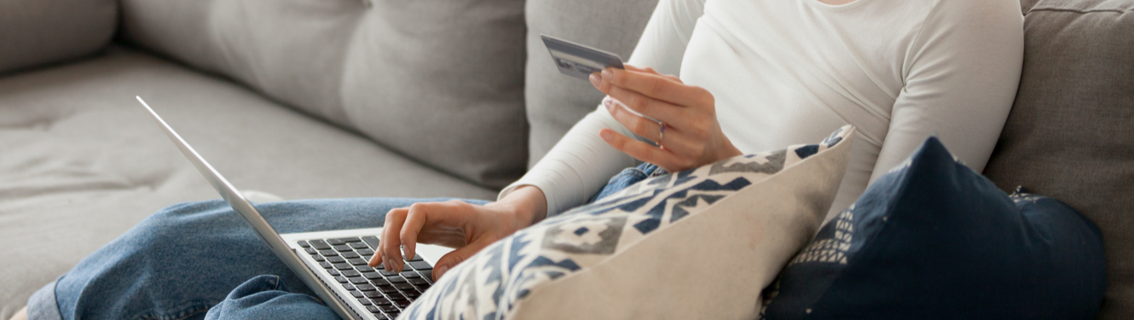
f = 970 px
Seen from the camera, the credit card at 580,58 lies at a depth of 816 millimetres.
